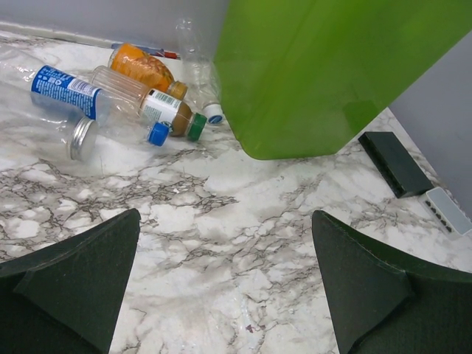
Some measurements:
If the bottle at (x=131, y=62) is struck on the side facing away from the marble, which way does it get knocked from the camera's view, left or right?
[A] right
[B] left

A

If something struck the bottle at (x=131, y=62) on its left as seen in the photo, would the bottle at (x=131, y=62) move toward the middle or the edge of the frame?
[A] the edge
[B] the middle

B

